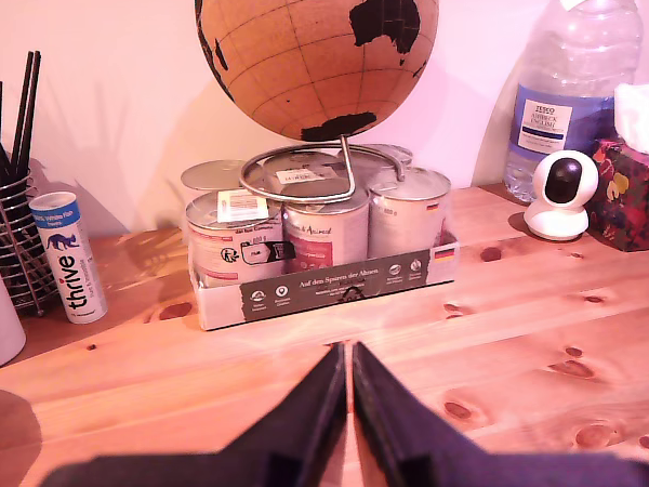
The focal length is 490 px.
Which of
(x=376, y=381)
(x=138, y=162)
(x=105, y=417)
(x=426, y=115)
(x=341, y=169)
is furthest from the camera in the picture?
(x=426, y=115)

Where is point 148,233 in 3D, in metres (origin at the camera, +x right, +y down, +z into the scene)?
(-0.259, -0.015, 0.727)

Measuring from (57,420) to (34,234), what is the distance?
20.0 centimetres

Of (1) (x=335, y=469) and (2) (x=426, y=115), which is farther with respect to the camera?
(2) (x=426, y=115)

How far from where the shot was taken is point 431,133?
0.775 meters

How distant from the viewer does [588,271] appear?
0.620 meters

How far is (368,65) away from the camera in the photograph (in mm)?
419

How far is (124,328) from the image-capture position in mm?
535

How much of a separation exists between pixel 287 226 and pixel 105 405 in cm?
23.9

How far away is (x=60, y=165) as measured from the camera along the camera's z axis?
65.5cm

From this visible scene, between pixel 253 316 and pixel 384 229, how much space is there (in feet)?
0.568

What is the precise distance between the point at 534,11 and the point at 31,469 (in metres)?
0.814

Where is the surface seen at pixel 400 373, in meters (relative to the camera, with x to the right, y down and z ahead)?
(0.073, 0.124, 0.468)

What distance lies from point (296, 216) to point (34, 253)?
283mm

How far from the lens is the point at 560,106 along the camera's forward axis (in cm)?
69.8

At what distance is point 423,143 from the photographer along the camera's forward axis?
0.780m

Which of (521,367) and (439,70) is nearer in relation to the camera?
(521,367)

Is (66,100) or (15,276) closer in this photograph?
(15,276)

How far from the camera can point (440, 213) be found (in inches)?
21.80

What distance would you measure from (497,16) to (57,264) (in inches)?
25.78

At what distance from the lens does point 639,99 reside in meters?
0.622

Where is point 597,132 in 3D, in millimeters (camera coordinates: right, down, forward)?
(389, -159, 707)

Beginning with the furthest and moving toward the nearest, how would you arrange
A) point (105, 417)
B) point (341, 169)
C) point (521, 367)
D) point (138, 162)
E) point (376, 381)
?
point (138, 162), point (341, 169), point (521, 367), point (105, 417), point (376, 381)
